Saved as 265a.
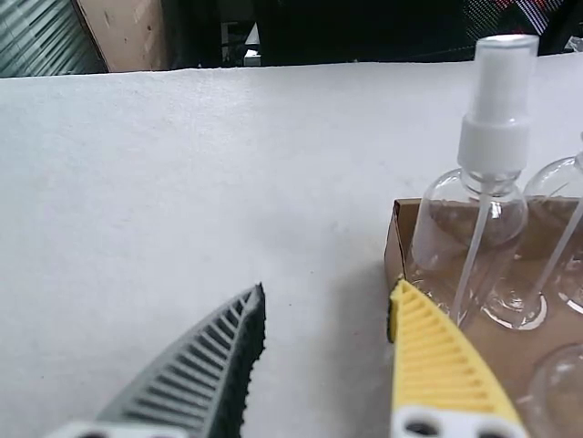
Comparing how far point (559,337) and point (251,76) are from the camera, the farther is point (251,76).
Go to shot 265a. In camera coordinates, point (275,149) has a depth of 342 millimetres.
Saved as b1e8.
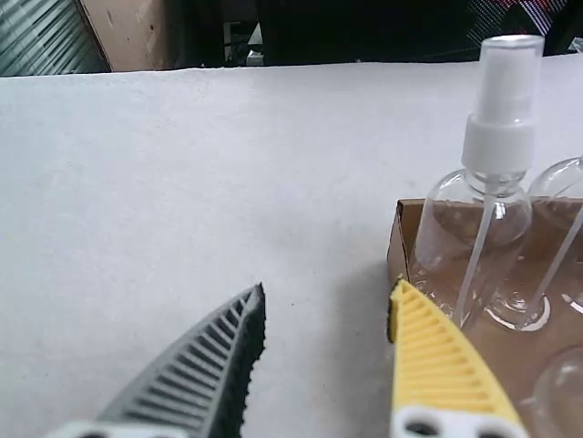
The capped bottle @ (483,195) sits 163 millimetres from the camera.
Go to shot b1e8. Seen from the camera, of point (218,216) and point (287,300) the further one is point (218,216).
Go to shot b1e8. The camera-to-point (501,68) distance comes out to 133 millimetres.
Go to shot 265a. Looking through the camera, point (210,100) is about 392 millimetres away.
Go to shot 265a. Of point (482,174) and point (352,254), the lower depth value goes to point (482,174).
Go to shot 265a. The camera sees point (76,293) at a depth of 253 millimetres.
